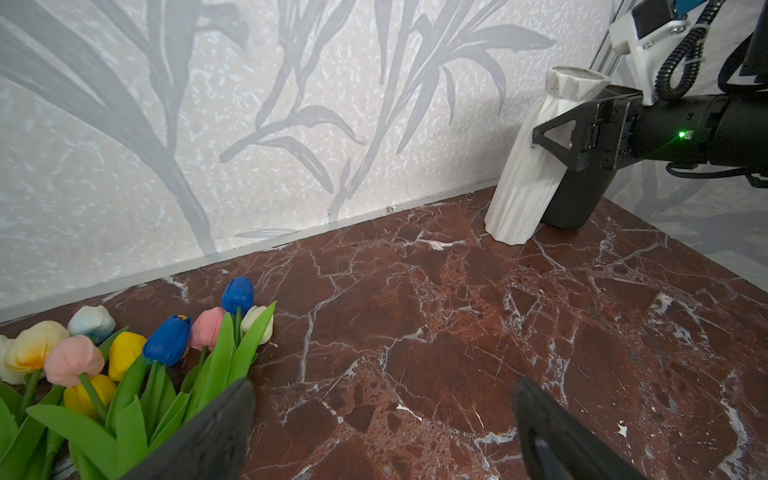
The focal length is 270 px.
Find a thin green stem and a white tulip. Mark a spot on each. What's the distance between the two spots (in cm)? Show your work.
Thin green stem: at (84, 377), depth ≈ 23.8 cm
White tulip: at (92, 322), depth ≈ 29.4 cm
Gap in the image plane ≈ 6.1 cm
Depth gap = 29.4 − 23.8 = 5.6 cm
Distance = √(gap in the image plane² + depth gap²) = √(6.1² + 5.6²) = 8.3 cm
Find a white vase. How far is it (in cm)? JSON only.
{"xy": [532, 175], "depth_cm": 39.2}
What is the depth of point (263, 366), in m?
0.303
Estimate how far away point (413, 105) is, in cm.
45.3
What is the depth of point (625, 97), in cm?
26.8
